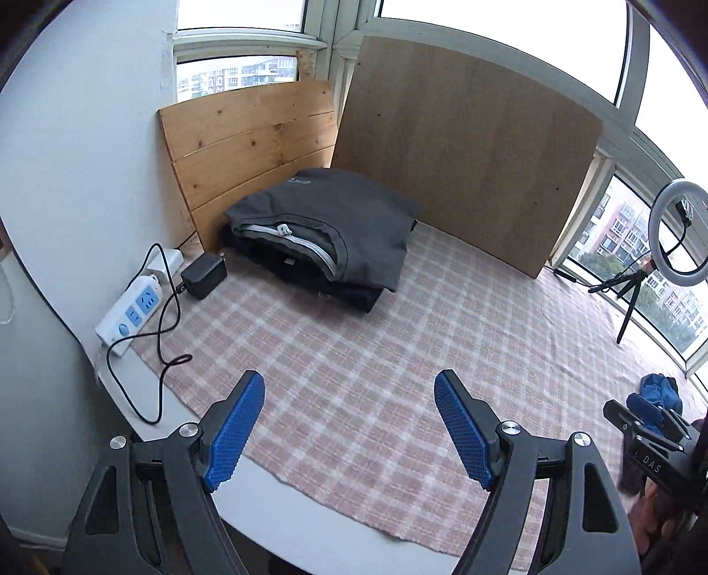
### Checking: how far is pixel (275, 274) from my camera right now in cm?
40.2

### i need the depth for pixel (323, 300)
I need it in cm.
38.0

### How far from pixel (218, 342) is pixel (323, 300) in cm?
15.5

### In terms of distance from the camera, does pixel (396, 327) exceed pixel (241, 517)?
Yes.

